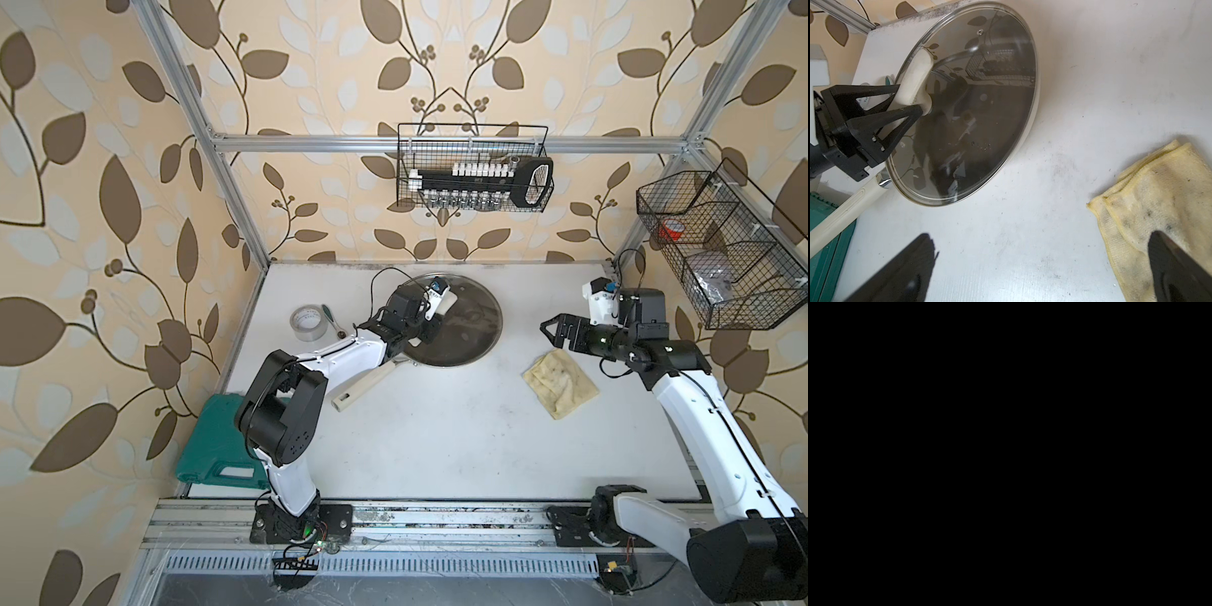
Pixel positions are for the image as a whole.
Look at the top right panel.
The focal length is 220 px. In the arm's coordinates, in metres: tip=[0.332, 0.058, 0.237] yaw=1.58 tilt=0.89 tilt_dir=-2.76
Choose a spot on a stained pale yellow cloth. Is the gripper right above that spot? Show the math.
Stained pale yellow cloth: pixel (1195, 217)
Where the gripper would land: (1105, 221)
Error right in the picture ≈ 0.095 m
Error up in the picture ≈ 0.006 m
Picture right, in the arm's axes = (cos(yaw), sin(yaw)) = (cos(1.58), sin(1.58)) = (-0.009, 1.000)
Picture up, in the arm's axes = (-sin(yaw), cos(yaw)) = (-1.000, -0.009)
Move = error right * picture right + error up * picture up = 0.095 * (-0.009, 1.000) + 0.006 * (-1.000, -0.009) = (-0.007, 0.095) m
Target = tip + move = (0.332, 0.058) + (-0.007, 0.095) = (0.325, 0.153) m
Length of the move = sqrt((-0.007)^2 + 0.095^2) = 0.095 m
Lined up (within 0.02 m)? 0.095 >= 0.02, so no
